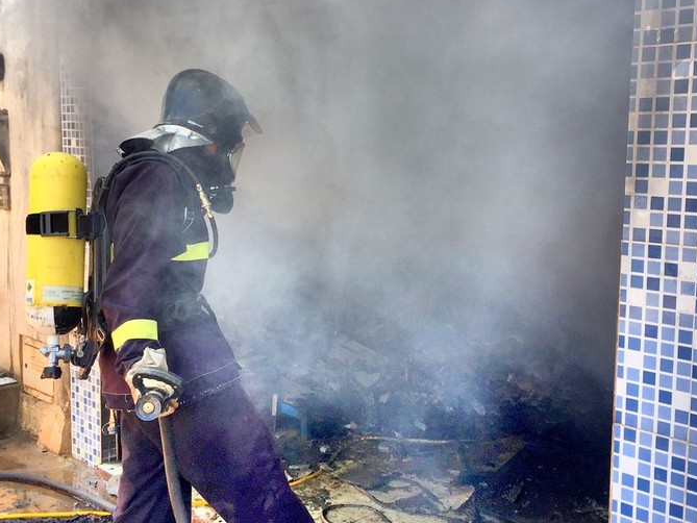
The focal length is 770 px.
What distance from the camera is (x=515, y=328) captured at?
23.1 feet

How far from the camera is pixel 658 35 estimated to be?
258 cm

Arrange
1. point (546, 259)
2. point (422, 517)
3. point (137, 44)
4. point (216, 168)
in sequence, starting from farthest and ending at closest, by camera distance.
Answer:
1. point (546, 259)
2. point (137, 44)
3. point (422, 517)
4. point (216, 168)

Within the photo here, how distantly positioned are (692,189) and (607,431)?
3.18 m

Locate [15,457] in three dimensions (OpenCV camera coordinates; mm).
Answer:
(-2621, 1544, 6136)

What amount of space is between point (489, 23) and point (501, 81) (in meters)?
0.54

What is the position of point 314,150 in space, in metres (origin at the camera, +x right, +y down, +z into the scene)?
(-0.35, -1.14, 7.93)

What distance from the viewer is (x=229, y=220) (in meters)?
7.59

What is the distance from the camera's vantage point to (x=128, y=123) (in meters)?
5.75

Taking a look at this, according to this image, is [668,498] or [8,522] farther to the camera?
[8,522]

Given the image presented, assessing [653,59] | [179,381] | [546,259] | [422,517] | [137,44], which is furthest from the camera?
[546,259]

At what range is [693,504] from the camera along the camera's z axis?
261 cm

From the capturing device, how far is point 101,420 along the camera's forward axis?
5.59m

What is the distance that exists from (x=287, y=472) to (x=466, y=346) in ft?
6.62

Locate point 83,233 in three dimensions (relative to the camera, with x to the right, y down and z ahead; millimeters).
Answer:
(-1189, -124, 3496)

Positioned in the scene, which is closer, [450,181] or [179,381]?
[179,381]

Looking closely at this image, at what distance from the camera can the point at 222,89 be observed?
3.69 meters

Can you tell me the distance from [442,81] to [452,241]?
1.54 meters

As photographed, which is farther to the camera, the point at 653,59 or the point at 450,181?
the point at 450,181

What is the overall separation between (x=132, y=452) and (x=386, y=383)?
2.96m

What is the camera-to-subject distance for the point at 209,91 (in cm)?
366

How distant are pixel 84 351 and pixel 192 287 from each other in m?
0.59

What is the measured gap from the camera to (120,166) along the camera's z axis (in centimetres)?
341
